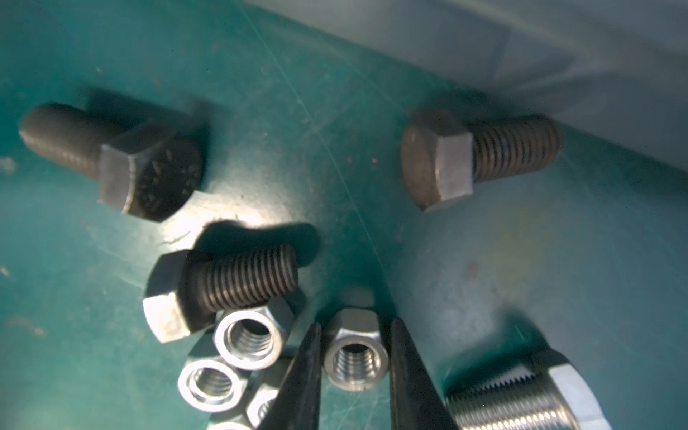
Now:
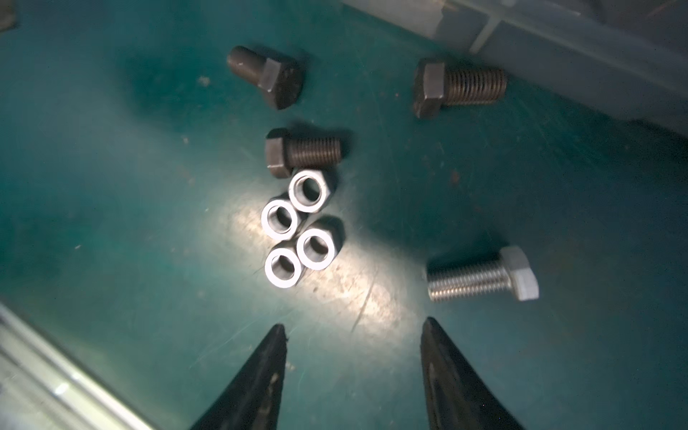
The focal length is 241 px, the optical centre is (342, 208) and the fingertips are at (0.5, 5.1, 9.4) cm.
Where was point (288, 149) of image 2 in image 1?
[196, 291]
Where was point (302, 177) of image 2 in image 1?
[234, 322]
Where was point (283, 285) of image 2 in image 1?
out of view
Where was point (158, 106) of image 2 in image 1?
out of view
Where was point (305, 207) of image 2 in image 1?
[249, 362]
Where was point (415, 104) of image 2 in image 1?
[407, 180]
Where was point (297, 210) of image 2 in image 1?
[237, 369]
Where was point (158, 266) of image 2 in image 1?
out of view
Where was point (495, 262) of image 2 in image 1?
[538, 383]
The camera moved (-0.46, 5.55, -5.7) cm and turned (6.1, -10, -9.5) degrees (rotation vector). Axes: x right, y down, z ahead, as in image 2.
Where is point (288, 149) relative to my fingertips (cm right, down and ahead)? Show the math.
Same point in image 1: (196, 291)
Lens distortion: small
Corrected for the turn = (196, 291) rotated by (-6.1, 10, 9.5) degrees = (232, 291)
Shift in y = 291 - 149 = 142 px
Pixels from centre = 291 - 208 = 83 px
Depth = (focal length * move down - pixels from centre * move ahead) / shift = (241 * 5.55 - 83 * (-5.7)) / 142 = (1337.55 - (-473.1)) / 142 = 1810.65 / 142 = 12.8 cm
Right of the camera ≈ -2.8 cm
Down from the camera ≈ -2.9 cm
Offset = (right, down, depth) - fingertips = (-2.8, -2.9, 12.8) - (0.5, 5.1, 9.4) = (-3.3, -8.0, 3.4) cm
Would the fingertips close on that exact spot? no
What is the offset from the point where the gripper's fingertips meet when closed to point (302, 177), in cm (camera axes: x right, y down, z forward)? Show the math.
Same point in image 1: (234, 322)
Lens distortion: small
Corrected for the turn = (234, 322) rotated by (-6.1, 10, 9.5) degrees = (258, 330)
Shift in y = 330 - 177 = 153 px
Pixels from centre = 330 - 208 = 122 px
Depth = (focal length * move down - pixels from centre * move ahead) / shift = (241 * 5.55 - 122 * (-5.7)) / 153 = (1337.55 - (-695.4)) / 153 = 2032.95 / 153 = 13.3 cm
Right of the camera = (x - centre x) * depth / focal length = (302 - 342) * 13.3 / 241 = -2.2 cm
Down from the camera = (y - centre y) * depth / focal length = (177 - 208) * 13.3 / 241 = -1.7 cm
Offset = (right, down, depth) - fingertips = (-2.2, -1.7, 13.3) - (0.5, 5.1, 9.4) = (-2.7, -6.8, 3.9) cm
Would the fingertips close on that exact spot? no
